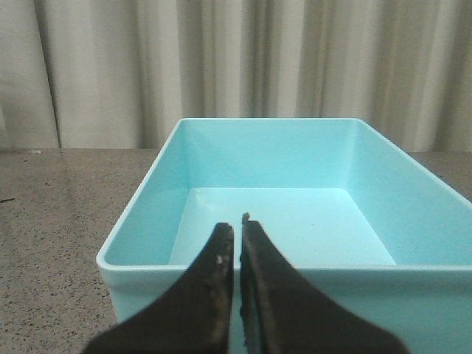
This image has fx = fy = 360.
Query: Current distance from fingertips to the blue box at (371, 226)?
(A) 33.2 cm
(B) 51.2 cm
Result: (A) 33.2 cm
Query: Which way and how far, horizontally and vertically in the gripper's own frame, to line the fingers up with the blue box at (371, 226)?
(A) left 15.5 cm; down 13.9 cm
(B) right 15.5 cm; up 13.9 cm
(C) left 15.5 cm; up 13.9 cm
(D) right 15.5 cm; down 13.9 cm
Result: (D) right 15.5 cm; down 13.9 cm
